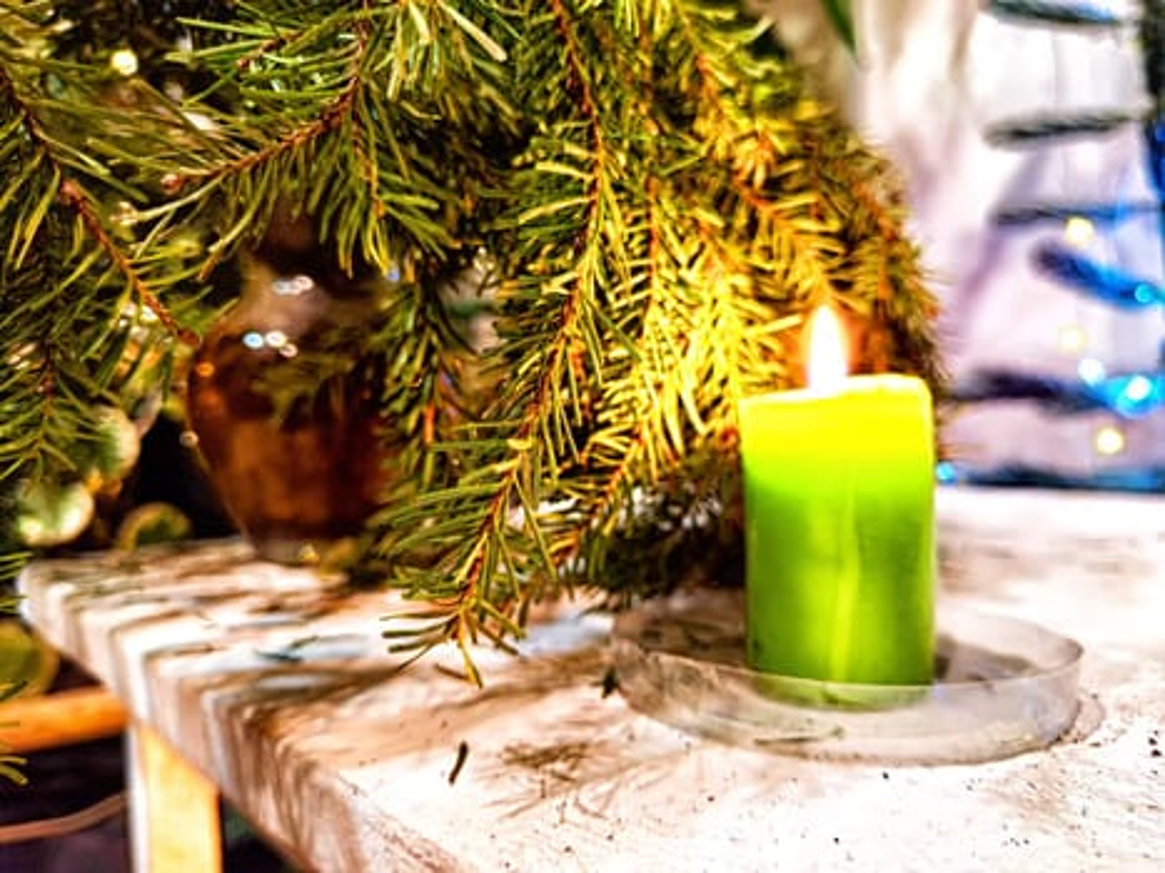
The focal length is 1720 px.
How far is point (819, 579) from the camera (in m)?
0.457
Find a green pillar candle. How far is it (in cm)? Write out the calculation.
Pixel: (841, 532)
Endpoints: (841, 365), (841, 682)
Span in pixels = 682 − 365 = 317 px
Actual span ≈ 8.4 cm
Distance = focal length × actual span / span in pixels = 1720 × 8.4 / 317 = 45.6 cm
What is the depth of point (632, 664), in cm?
47.5
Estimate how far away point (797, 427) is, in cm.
45.5
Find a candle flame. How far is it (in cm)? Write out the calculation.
Pixel: (826, 350)
Endpoints: (824, 308), (826, 390)
Span in pixels = √((826 − 824)² + (390 − 308)²) = 82 px
Actual span ≈ 2.2 cm
Distance = focal length × actual span / span in pixels = 1720 × 2.2 / 82 = 46.1 cm
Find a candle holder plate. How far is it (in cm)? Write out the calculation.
Pixel: (906, 724)
Endpoints: (617, 669), (1076, 704)
Span in pixels = √((1076 − 617)² + (704 − 669)²) = 460 px
Actual span ≈ 11.9 cm
Distance = focal length × actual span / span in pixels = 1720 × 11.9 / 460 = 44.5 cm
